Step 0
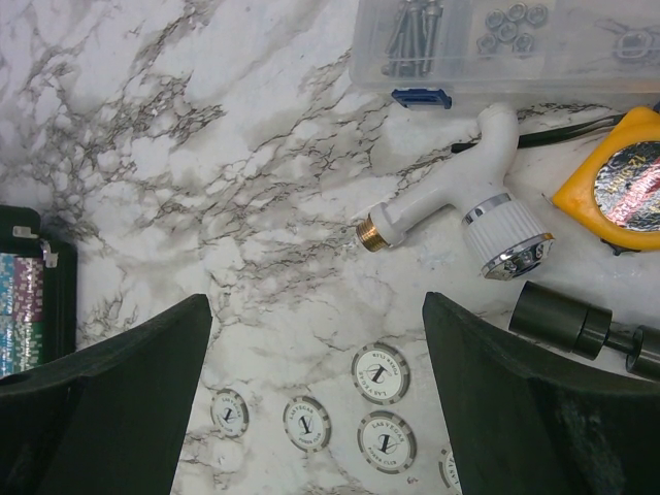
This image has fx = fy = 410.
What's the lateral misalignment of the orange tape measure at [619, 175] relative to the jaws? 5.4 inches right
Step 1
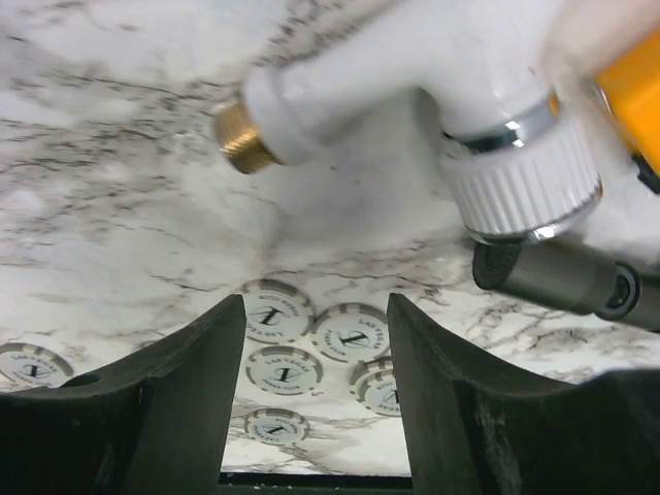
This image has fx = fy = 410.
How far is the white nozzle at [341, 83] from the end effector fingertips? 3.1 inches
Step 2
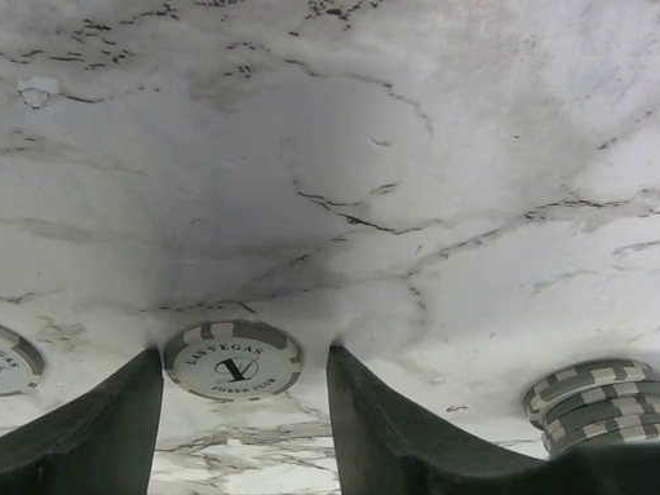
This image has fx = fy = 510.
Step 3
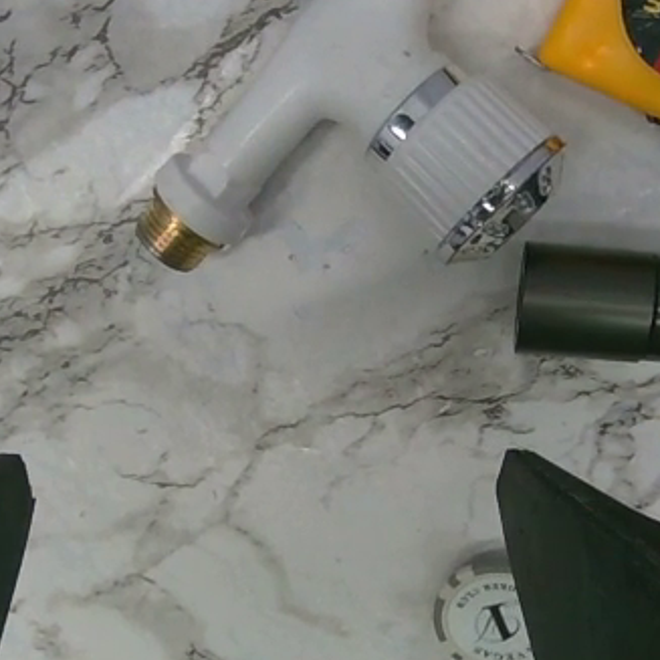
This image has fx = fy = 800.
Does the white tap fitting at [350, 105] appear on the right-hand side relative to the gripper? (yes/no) Yes
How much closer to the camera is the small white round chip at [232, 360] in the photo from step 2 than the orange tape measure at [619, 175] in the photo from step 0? 1.5 inches
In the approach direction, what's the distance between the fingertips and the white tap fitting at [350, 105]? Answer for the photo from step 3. 3.2 inches
